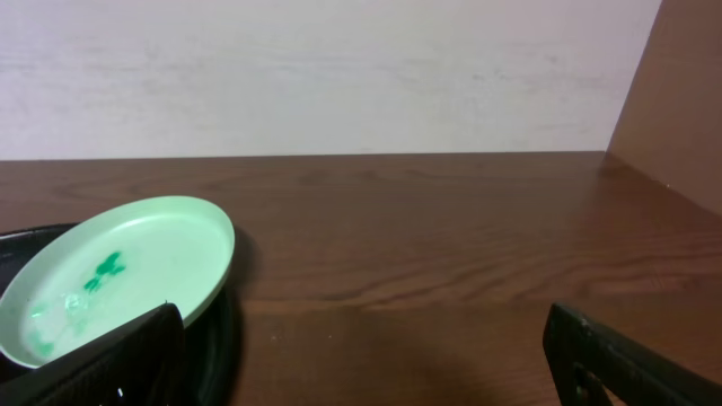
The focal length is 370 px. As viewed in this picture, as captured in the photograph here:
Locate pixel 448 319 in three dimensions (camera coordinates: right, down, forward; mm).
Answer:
(78, 102, 315)

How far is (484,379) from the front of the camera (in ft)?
0.878

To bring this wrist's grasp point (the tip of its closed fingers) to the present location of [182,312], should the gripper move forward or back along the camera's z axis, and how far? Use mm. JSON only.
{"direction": "forward", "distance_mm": 178}

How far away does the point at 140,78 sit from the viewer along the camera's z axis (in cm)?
51.4

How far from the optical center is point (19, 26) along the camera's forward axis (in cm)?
47.0

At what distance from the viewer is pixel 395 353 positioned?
0.285 metres

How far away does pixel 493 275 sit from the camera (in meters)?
0.363

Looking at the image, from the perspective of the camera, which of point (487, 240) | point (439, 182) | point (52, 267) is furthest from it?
point (439, 182)

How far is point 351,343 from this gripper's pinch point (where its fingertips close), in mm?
213

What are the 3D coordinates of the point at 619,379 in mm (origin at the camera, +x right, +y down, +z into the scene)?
(49, 34, 68)

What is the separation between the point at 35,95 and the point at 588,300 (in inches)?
28.92

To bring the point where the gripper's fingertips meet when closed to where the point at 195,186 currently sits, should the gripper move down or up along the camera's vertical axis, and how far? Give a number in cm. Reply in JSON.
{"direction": "up", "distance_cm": 5.5}

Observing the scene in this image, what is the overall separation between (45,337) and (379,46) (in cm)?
48.5

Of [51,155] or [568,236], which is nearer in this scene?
[568,236]

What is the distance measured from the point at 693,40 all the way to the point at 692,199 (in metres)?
0.218

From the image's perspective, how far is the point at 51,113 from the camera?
52.7 cm

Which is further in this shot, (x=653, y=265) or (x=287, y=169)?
(x=287, y=169)

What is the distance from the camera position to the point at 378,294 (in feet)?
1.108

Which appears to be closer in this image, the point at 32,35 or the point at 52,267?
the point at 52,267

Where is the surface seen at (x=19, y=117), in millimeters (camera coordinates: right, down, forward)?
(-492, -122, 528)

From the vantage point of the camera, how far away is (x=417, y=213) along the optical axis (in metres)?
0.456

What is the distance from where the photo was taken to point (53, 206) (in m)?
0.452

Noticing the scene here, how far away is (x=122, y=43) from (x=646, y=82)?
0.775m

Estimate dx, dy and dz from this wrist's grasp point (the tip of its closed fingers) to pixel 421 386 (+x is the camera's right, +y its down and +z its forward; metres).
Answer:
(0.046, 0.098, 0.168)

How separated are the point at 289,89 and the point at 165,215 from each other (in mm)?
266

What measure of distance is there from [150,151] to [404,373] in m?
0.511

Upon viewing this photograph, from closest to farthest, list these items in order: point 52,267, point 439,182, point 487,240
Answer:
point 52,267
point 487,240
point 439,182
